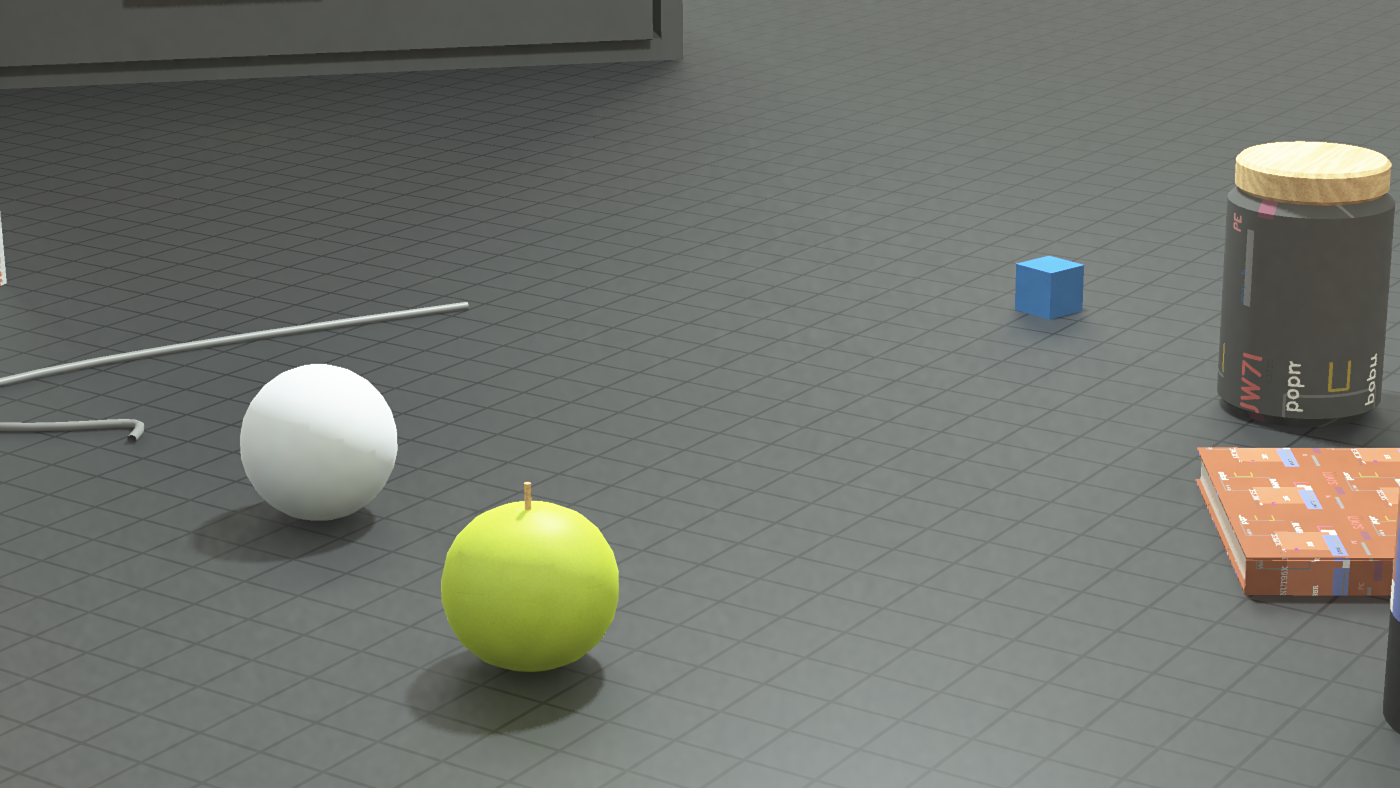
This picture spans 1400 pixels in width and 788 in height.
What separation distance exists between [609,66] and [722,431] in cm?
90.9

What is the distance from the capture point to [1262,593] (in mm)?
1066

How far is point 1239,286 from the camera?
1.26 meters

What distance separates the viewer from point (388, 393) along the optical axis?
1324mm

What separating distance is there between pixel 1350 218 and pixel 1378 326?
6.0 cm

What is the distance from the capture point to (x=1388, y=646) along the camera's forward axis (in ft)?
3.12

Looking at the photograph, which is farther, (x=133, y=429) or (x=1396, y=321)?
(x=1396, y=321)

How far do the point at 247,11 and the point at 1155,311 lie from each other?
88.8cm

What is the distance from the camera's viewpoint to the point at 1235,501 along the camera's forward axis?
44.22 inches

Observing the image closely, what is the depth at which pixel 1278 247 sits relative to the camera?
1.24m

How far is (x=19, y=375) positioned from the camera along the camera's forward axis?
4.406 feet

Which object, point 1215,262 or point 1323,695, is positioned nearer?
point 1323,695

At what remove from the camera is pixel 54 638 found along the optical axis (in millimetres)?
1033

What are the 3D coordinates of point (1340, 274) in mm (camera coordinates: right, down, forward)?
(294, -55, 1236)

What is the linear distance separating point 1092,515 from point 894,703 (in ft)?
0.71

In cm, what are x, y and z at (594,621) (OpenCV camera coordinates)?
(-3.8, 8.3, 98.1)

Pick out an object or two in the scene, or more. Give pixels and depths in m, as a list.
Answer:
- ball (318, 442): 1.116 m
- jar (1306, 283): 1.237 m

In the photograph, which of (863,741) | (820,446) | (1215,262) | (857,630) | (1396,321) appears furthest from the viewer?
(1215,262)
